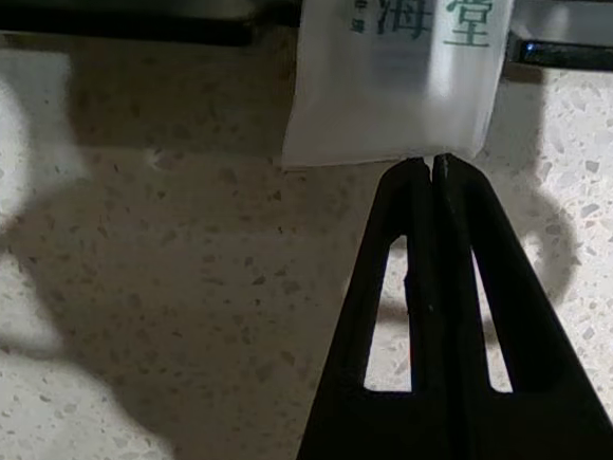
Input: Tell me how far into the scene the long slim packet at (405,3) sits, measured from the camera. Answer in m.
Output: 0.115 meters.
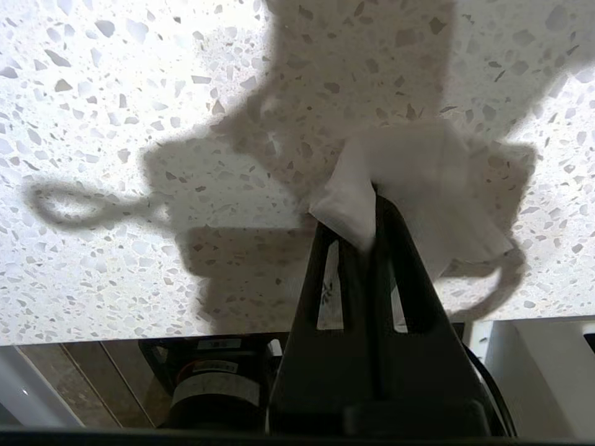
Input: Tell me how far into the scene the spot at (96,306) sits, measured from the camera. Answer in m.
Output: 0.164 meters.
